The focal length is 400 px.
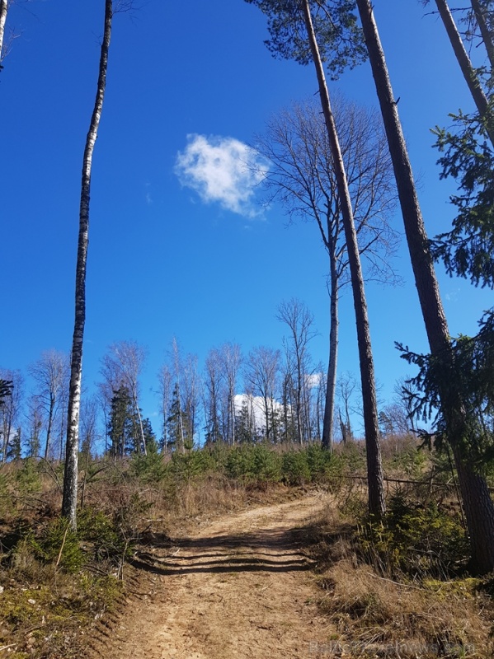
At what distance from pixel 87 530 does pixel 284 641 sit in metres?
3.45

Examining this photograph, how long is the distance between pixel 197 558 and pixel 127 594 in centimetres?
184

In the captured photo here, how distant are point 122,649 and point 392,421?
4111 centimetres

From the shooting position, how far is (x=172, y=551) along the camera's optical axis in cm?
716

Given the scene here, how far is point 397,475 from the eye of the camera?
38.5 feet

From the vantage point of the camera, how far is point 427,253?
6.34 meters

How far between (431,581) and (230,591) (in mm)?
2572

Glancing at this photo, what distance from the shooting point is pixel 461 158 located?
5.60 meters

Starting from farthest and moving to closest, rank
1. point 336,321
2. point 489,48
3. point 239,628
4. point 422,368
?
point 336,321, point 489,48, point 422,368, point 239,628

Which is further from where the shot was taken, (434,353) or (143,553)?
(143,553)

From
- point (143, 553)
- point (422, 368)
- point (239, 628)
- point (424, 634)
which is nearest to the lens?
point (424, 634)

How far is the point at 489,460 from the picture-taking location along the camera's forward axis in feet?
15.8

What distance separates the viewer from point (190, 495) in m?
10.9

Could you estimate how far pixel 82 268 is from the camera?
7.38 meters

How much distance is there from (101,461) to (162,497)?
8.10ft

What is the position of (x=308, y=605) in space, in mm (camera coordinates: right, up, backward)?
(760, -3435, -5008)

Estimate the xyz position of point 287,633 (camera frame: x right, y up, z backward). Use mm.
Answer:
(435, -3277, -4324)

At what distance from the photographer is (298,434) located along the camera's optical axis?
29.9 metres

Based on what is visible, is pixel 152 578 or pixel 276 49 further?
pixel 276 49

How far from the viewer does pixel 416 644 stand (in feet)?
11.8

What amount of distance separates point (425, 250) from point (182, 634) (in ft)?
20.4

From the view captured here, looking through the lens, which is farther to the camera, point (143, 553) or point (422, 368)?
point (143, 553)

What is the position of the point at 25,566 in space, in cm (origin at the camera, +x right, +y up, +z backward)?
(-257, -276, -468)
